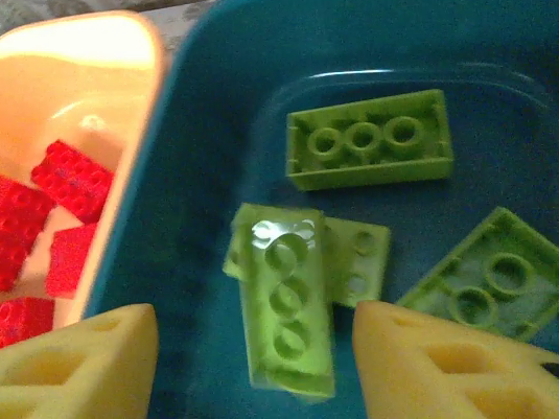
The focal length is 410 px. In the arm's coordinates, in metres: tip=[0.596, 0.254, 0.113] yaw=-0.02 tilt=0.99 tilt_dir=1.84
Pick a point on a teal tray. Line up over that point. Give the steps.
Teal tray: pixel (216, 159)
Spot straight below the gripper: (324, 343)
Gap right in the image ≈ -0.043 m
Gap up in the image ≈ 0.082 m
Image right, in the arm's axes = (cos(yaw), sin(yaw)) = (cos(-0.02), sin(-0.02)) = (1.000, -0.020)
Image up, in the arm's axes = (-sin(yaw), cos(yaw)) = (0.020, 1.000)
Move = gap right × image right + gap up × image up = -0.043 × (1.000, -0.020) + 0.082 × (0.020, 1.000) = (-0.041, 0.083) m
Goal = tip + move = (0.596, 0.254) + (-0.041, 0.083) = (0.555, 0.337) m
Distance to move = √((-0.041)² + 0.083²) = 0.093 m
Lined up already (within 0.02 m)? 0.093 ≥ 0.02, so no
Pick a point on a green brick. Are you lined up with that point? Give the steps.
Green brick: pixel (286, 335)
Spot straight below the gripper: (324, 343)
Gap right in the image ≈ -0.014 m
Gap up in the image ≈ 0.003 m
Image right, in the arm's axes = (cos(yaw), sin(yaw)) = (cos(-0.02), sin(-0.02)) = (1.000, -0.020)
Image up, in the arm's axes = (-sin(yaw), cos(yaw)) = (0.020, 1.000)
Move = gap right × image right + gap up × image up = -0.014 × (1.000, -0.020) + 0.003 × (0.020, 1.000) = (-0.014, 0.003) m
Goal = tip + move = (0.596, 0.254) + (-0.014, 0.003) = (0.582, 0.257) m
Distance to move = √((-0.014)² + 0.003²) = 0.014 m
Lined up (within 0.02 m)? 0.014 < 0.02, so yes
